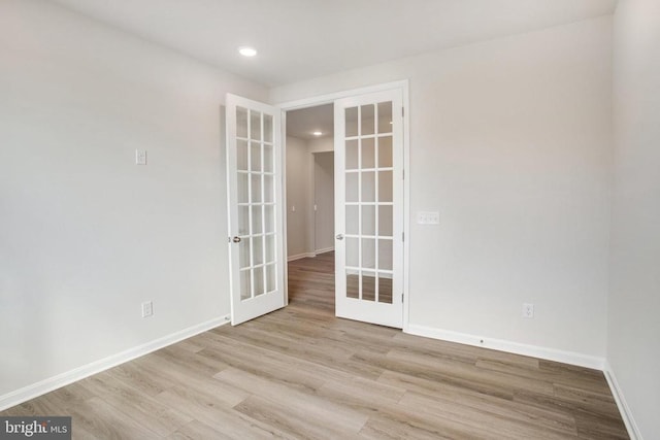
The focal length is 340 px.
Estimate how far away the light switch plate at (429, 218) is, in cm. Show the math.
Edges: (416, 217), (440, 218)
Physical span: about 22.1 cm
Span in pixels = sqrt((440 - 416)^2 + (218 - 217)^2) = 24 px
Distance from the camera = focal length * physical span / span in pixels = 340 * 22.1 / 24 = 313.1 cm
